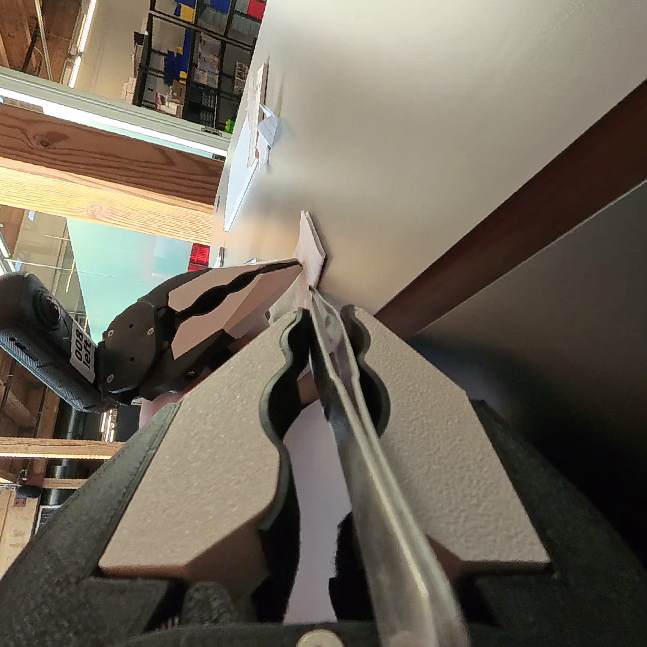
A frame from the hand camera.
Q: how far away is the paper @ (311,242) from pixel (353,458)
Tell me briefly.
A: Just about 21cm.
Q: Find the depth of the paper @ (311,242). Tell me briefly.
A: Close to 28cm.
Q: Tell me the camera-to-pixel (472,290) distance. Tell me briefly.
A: I'd say 14cm.
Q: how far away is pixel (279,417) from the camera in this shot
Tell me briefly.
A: Its depth is about 10cm.
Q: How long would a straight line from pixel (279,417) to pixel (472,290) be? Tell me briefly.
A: It's about 8cm.
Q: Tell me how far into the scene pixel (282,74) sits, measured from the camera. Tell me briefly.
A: Roughly 46cm.
